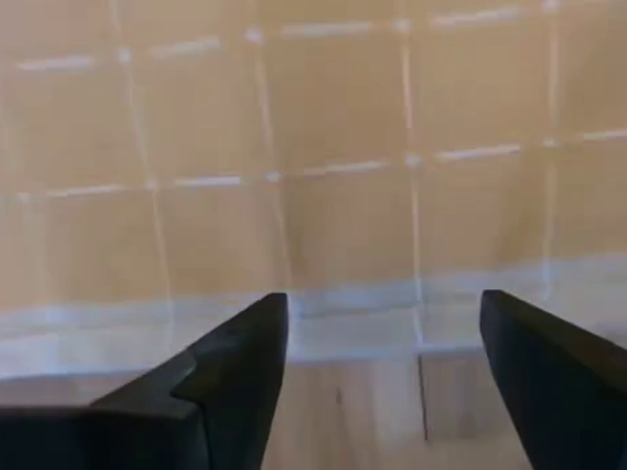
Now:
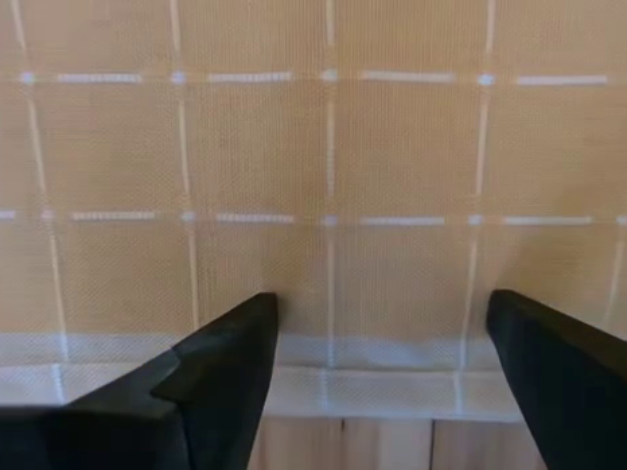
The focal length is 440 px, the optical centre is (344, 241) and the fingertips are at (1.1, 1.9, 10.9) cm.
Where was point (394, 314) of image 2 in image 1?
[351, 259]
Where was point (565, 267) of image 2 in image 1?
[503, 196]
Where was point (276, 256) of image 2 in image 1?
[233, 214]
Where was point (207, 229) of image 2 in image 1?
[169, 195]
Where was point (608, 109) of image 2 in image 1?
[521, 44]
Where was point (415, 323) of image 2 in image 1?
[372, 265]
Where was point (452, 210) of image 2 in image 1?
[389, 154]
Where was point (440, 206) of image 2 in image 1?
[377, 151]
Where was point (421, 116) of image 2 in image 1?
[349, 71]
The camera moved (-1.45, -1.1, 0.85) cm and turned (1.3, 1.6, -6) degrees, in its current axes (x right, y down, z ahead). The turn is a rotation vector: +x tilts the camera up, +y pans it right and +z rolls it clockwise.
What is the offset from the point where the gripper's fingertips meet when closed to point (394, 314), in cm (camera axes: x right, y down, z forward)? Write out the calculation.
Same point in image 1: (351, 259)
Lens distortion: small
With the camera's turn undone = (351, 259) rotated by (-1.3, -1.6, 6) degrees = (336, 269)
Parallax in x = 336 - 394 = -58 px
Pixels from centre = 336 - 344 = -8 px
Depth = (focal length × move right - pixels from centre × move ahead) / parallax = (440 × (-1.45) - (-8) × 0.85) / (-58) = (-638 - (-6.8)) / (-58) = -631.2 / (-58) = 10.9 cm
Right of the camera = (x - centre x) × depth / focal length = (394 - 344) × 10.9 / 440 = 1.2 cm
Down from the camera = (y - centre y) × depth / focal length = (314 - 241) × 10.9 / 440 = 1.8 cm
Offset = (right, down, depth) - fingertips = (1.2, 1.8, 10.9) - (1.1, 1.9, 10.9) = (0.1, -0.1, 0.0) cm
Would the fingertips close on that exact spot? yes
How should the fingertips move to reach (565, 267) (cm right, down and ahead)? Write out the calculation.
Same point in image 1: (503, 196)
Lens distortion: small
With the camera's turn undone = (503, 196) rotated by (-1.3, -1.6, 6) degrees = (492, 222)
Parallax in x = 492 - 565 = -73 px
Pixels from centre = 492 - 344 = 148 px
Depth = (focal length × move right - pixels from centre × move ahead) / parallax = (440 × (-1.45) - 148 × 0.85) / (-73) = (-638 - 125.8) / (-73) = -763.8 / (-73) = 10.5 cm
Right of the camera = (x - centre x) × depth / focal length = (565 - 344) × 10.5 / 440 = 5.3 cm
Down from the camera = (y - centre y) × depth / focal length = (267 - 241) × 10.5 / 440 = 0.6 cm
Offset = (right, down, depth) - fingertips = (5.3, 0.6, 10.5) - (1.1, 1.9, 10.9) = (4.2, -1.3, -0.4) cm
Would the fingertips close on that exact spot? maybe
